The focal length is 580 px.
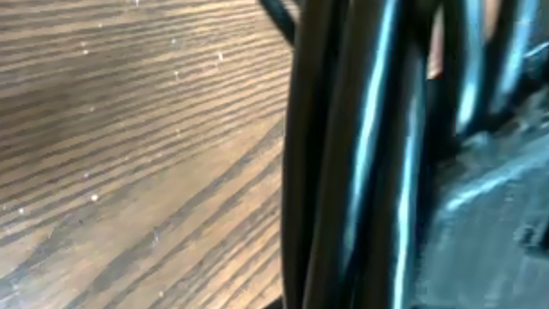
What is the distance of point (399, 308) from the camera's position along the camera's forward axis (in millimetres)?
61

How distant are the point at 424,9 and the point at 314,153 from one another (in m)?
0.020

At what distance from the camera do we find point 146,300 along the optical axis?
190mm

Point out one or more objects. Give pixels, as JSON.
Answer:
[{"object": "cables", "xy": [359, 180]}]

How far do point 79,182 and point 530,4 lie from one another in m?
0.139

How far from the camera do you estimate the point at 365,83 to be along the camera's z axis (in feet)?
0.195

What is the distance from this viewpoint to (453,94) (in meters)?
0.061

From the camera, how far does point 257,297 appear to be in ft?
0.760

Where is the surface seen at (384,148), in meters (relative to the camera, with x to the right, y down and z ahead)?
(0.012, -0.001, 0.061)

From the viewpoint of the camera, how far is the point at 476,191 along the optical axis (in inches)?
2.47

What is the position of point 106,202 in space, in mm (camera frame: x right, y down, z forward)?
(-48, 14, 177)

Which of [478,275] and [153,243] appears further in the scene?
[153,243]

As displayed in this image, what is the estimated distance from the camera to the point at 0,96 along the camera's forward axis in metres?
0.153

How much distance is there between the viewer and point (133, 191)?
185 mm

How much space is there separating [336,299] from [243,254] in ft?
0.538

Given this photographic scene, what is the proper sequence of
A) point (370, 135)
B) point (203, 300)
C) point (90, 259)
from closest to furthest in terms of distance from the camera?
point (370, 135)
point (90, 259)
point (203, 300)

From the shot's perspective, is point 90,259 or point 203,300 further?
point 203,300
